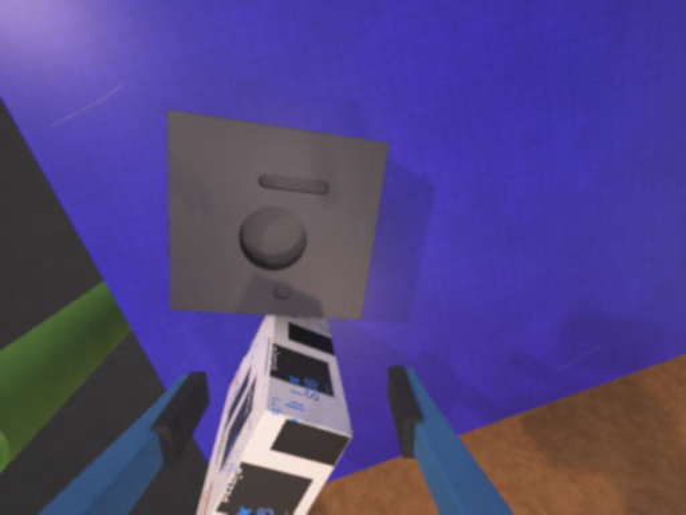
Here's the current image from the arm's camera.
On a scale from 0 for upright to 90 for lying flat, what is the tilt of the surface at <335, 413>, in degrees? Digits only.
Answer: 0
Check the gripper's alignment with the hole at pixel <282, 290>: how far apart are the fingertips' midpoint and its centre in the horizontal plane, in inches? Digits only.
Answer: 0.5
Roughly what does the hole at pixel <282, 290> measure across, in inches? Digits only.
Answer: 0.6
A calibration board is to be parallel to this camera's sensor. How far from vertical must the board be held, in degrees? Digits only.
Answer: 71
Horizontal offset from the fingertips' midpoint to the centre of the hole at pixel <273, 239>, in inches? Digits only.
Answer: 1.3
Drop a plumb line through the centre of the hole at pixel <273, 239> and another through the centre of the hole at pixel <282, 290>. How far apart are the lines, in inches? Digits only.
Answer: 1.5
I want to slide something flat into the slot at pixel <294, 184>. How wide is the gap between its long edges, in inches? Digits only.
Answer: 0.4
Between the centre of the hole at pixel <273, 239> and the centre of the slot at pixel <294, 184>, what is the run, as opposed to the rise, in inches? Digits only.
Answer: 1.6
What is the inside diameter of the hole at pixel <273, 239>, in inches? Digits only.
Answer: 1.8
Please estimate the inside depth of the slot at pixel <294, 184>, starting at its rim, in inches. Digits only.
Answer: 0.4
